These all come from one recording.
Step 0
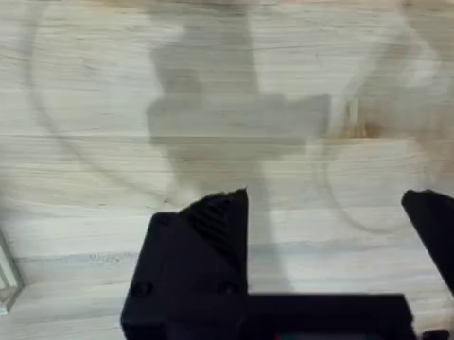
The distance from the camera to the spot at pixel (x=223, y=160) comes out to 38.8 cm.
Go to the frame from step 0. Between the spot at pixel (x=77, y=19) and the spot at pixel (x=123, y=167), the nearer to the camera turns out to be the spot at pixel (x=77, y=19).
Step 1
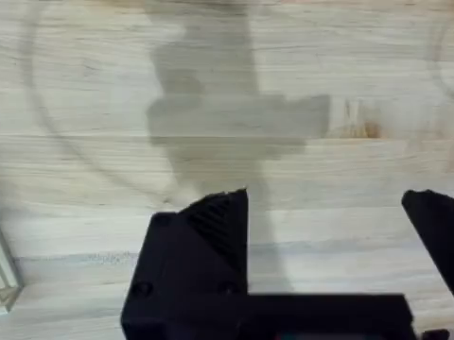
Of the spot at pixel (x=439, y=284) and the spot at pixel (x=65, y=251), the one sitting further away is the spot at pixel (x=439, y=284).
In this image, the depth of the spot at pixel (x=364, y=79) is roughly 37.7 cm.
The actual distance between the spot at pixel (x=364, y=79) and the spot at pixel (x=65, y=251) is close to 38.7 cm.
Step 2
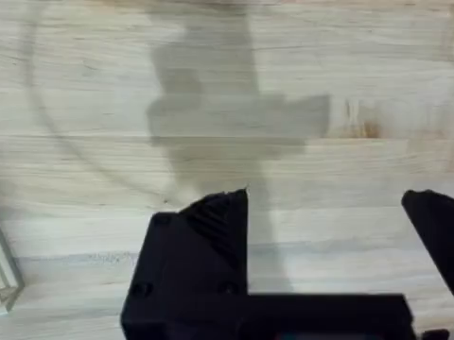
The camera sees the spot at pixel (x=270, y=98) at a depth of 37.1 cm.
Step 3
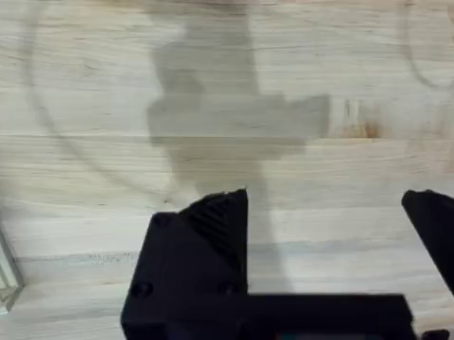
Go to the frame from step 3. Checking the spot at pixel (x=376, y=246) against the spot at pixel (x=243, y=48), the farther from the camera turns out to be the spot at pixel (x=376, y=246).
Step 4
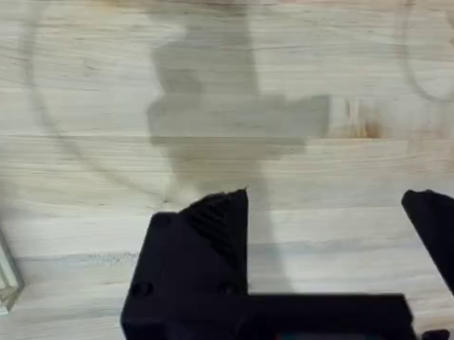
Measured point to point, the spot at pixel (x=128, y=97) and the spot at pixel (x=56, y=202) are 13.8 cm apart.
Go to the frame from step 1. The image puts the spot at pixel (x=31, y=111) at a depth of 34.5 cm.
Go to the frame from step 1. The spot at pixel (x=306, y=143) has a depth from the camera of 39.4 cm.
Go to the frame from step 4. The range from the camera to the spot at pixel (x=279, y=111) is 37.7 cm.
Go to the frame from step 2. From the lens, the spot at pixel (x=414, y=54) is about 37.5 cm away.
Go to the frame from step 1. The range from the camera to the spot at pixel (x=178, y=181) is 38.9 cm.
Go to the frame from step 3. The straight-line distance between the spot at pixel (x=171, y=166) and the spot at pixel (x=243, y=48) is 14.6 cm.
